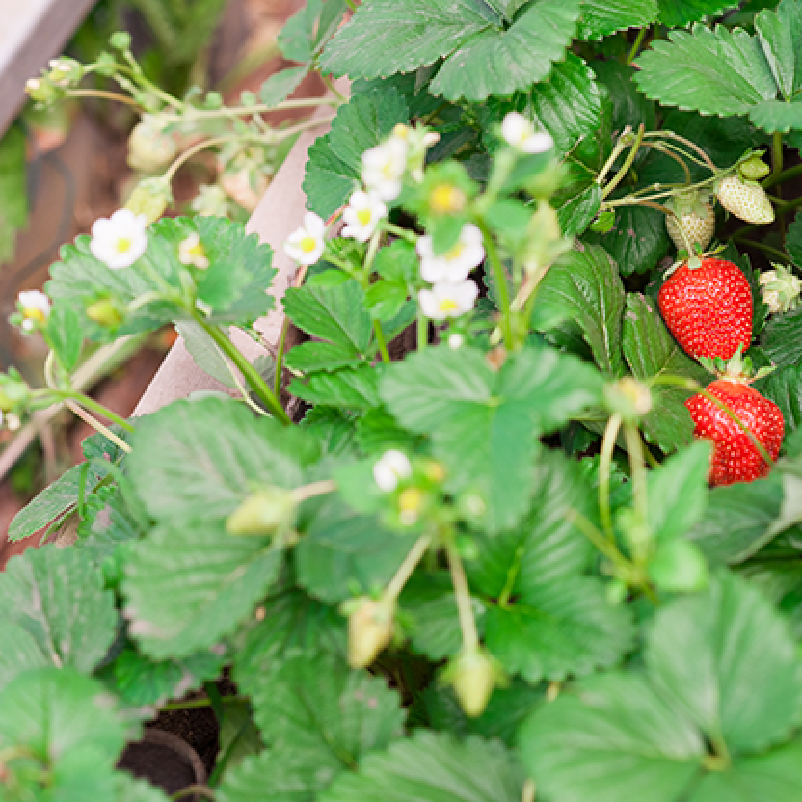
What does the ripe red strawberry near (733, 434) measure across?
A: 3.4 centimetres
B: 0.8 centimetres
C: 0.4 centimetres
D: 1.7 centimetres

A

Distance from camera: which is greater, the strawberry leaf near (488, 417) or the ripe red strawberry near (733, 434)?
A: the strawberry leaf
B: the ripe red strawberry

B

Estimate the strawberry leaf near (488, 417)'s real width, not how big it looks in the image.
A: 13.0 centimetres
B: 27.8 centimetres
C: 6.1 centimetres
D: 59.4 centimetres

C

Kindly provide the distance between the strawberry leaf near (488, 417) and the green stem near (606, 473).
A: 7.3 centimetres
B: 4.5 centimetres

B

